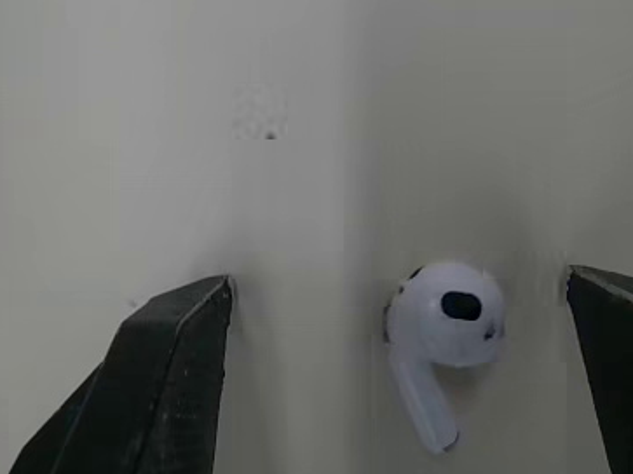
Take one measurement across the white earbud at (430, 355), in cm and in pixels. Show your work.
Physical span ≈ 2.3 cm
Edge pixels: (406, 407), (471, 268)
Span in the image = sqrt((471 - 406)^2 + (407 - 268)^2) = 153 px
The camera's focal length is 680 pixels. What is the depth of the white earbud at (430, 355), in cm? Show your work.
Depth = focal length * physical span / span in the image = 680 * 2.3 / 153 = 10.2 cm
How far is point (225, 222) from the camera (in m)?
0.10
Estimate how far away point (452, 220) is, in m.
0.10
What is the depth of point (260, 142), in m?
0.10
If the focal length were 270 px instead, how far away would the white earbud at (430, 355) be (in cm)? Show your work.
Depth = focal length * physical span / span in the image = 270 * 2.3 / 153 = 4.1 cm
